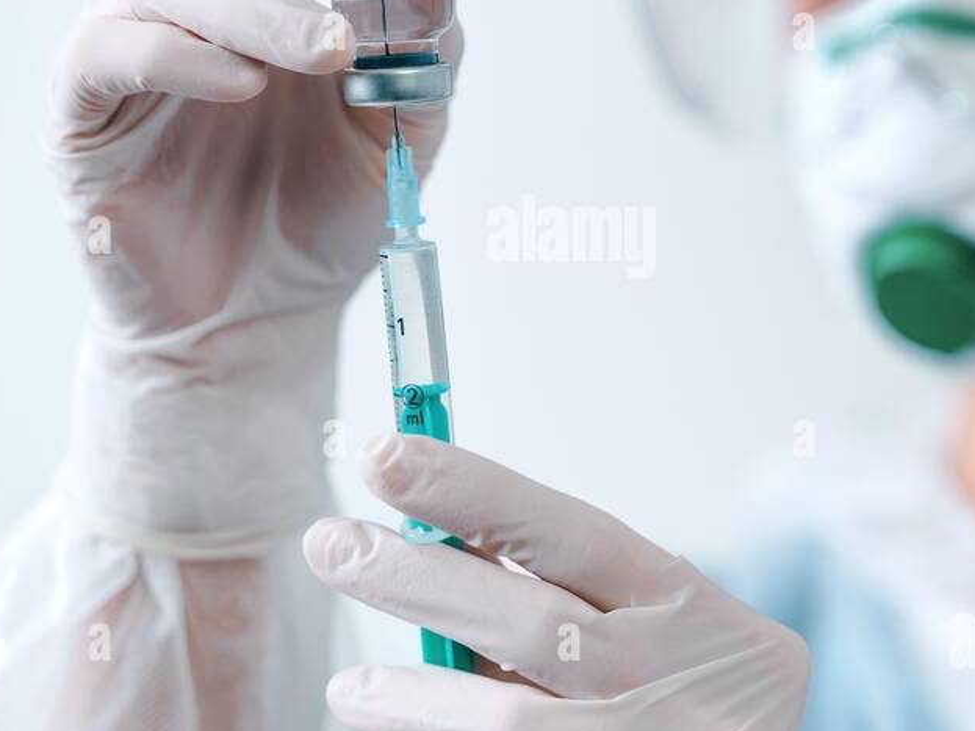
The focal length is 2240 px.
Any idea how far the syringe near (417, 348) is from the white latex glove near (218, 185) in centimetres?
6.1 cm.
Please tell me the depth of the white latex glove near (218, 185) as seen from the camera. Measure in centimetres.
42.2 cm.
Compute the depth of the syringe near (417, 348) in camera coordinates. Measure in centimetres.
38.8 cm.
